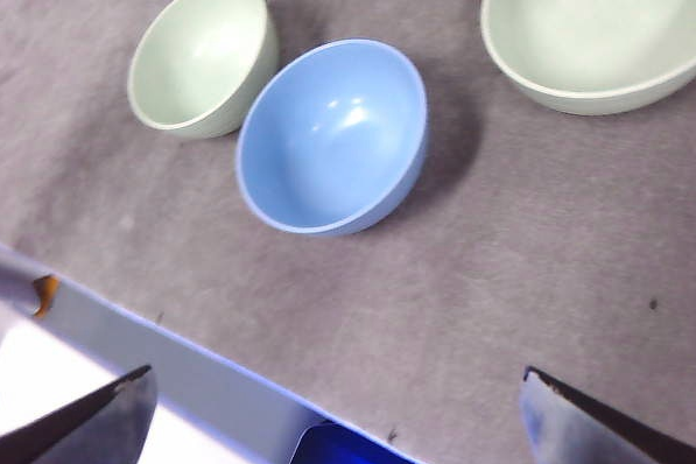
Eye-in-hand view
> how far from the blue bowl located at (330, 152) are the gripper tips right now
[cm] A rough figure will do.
29 cm.
